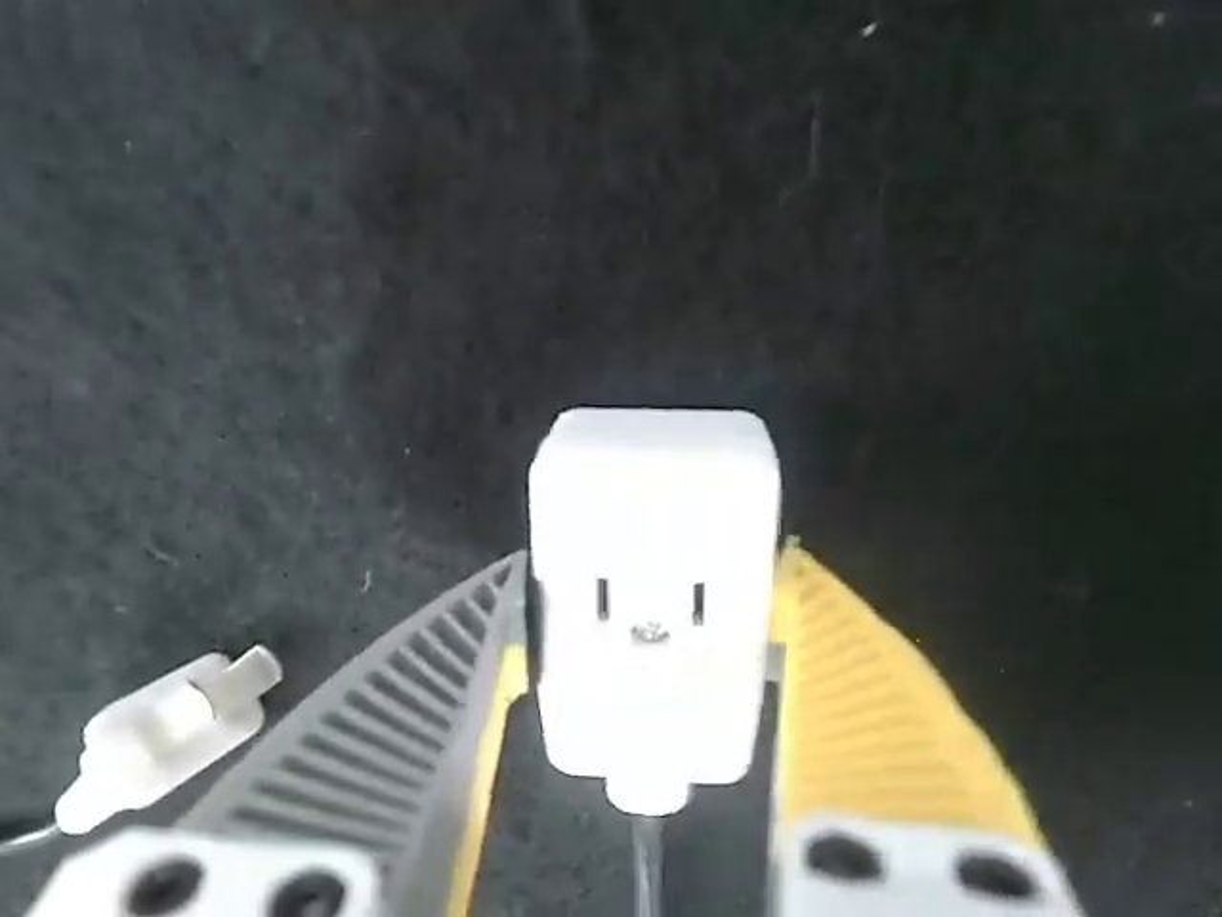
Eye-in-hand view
What is the length of the white plug @ (x=655, y=505) at its widest or tallest, whichever is longer (centimetres)? No need to be exact. Leave out the unit.
Answer:
6
Give me the depth of the white plug @ (x=655, y=505). In centimetres, please. No need to be exact. Leave out the unit.
Answer:
10
Looking at the white plug @ (x=655, y=505), how wide is it (centimetres)? No need to be exact. Leave out the unit.
Answer:
3
